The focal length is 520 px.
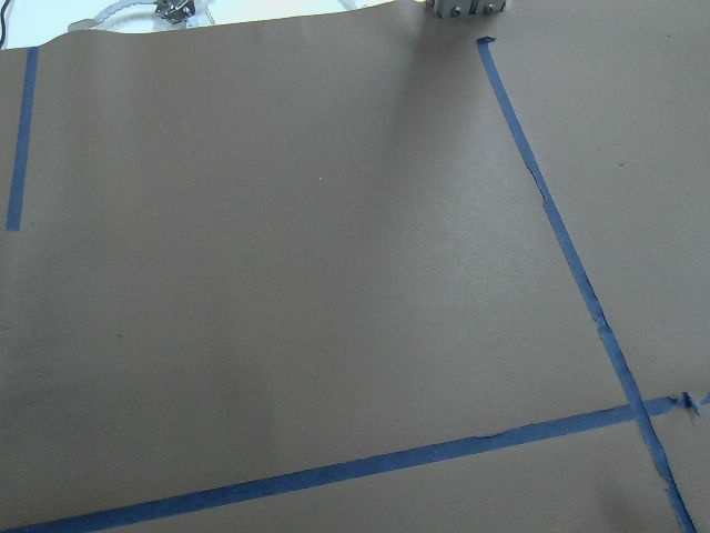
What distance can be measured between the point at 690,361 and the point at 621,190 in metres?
0.14

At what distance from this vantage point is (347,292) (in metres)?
0.36

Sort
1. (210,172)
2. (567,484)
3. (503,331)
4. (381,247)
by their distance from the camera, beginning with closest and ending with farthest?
(567,484), (503,331), (381,247), (210,172)

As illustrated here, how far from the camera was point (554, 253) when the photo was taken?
382mm

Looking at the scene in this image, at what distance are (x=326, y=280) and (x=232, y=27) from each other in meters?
0.27

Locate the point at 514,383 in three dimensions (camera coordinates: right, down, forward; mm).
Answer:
(104, 75, 338)

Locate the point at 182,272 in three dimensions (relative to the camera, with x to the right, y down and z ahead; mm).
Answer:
(-123, 2, 366)

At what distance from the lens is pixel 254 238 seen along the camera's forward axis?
14.96 inches

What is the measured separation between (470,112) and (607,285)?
181 millimetres

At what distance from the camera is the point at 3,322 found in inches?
13.62

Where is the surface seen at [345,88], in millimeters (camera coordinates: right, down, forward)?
(-9, -157, 448)

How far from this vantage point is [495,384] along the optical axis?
1.106 ft

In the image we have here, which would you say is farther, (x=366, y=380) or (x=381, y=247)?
(x=381, y=247)

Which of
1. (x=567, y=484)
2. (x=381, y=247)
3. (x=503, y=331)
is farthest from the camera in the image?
(x=381, y=247)

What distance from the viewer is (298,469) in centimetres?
31.1

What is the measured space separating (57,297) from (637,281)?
0.41 metres

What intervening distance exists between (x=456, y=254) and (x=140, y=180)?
24.8cm

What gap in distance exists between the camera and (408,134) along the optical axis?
0.43 meters

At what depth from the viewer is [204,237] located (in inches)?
14.93

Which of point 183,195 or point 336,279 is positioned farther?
point 183,195

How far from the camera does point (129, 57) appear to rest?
45.6 centimetres

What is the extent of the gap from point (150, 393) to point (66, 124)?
0.24m

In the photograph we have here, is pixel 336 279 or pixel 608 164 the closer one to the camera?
pixel 336 279
